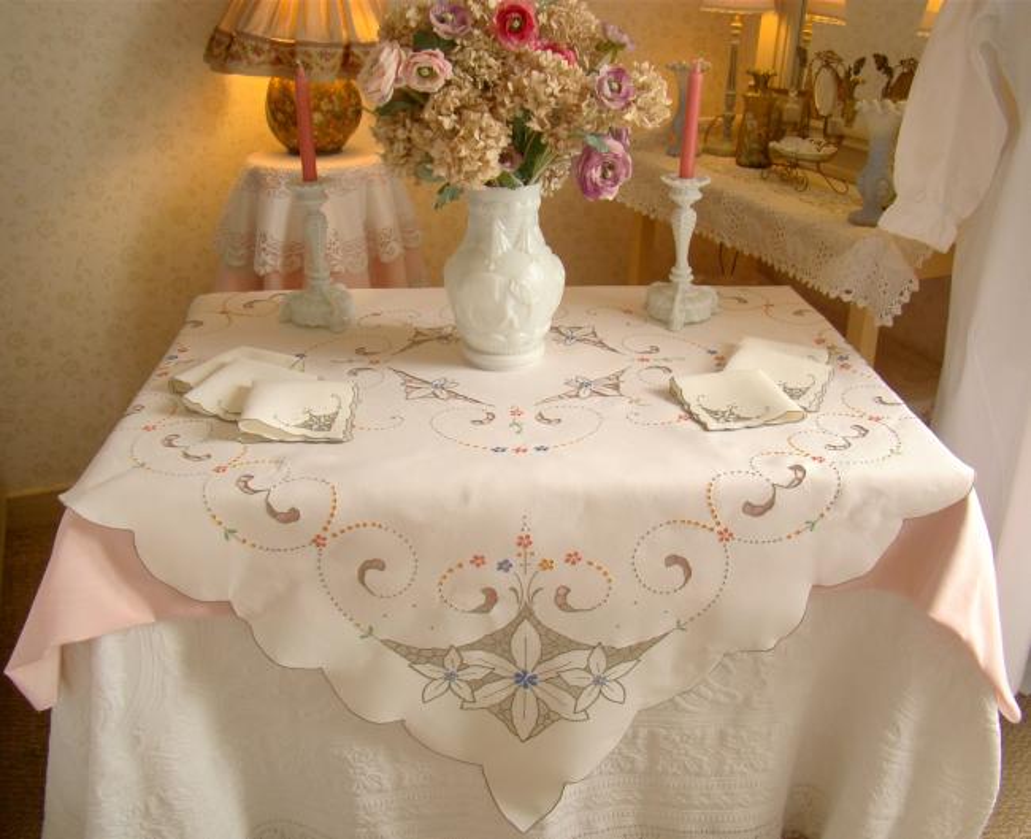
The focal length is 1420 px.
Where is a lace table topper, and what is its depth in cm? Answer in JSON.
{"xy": [516, 516], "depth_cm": 141.6}
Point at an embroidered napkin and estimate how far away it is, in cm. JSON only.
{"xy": [735, 400], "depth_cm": 155.8}
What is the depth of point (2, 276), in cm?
234.2
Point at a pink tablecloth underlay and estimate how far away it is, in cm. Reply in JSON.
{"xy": [140, 598], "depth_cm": 142.2}
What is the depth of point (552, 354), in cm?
170.0
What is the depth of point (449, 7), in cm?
146.5
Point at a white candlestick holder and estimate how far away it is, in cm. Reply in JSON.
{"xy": [681, 283], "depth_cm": 176.8}
